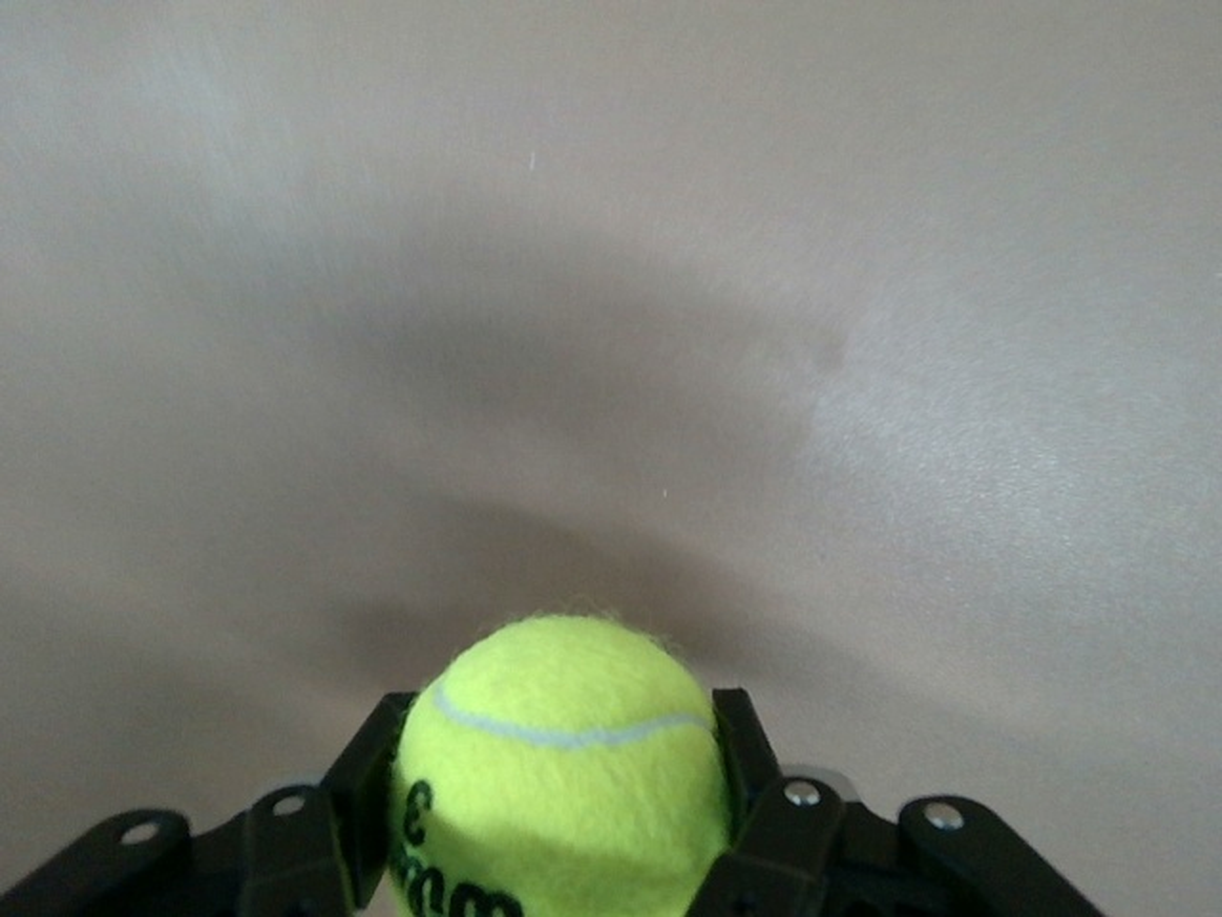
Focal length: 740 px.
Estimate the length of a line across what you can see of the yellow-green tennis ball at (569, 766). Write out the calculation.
True size: about 5.4 cm
Edges: (394, 766), (720, 766)
Size in pixels = 720 - 394 = 326 px
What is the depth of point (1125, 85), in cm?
17.6
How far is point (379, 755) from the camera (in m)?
0.132
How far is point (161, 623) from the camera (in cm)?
22.2
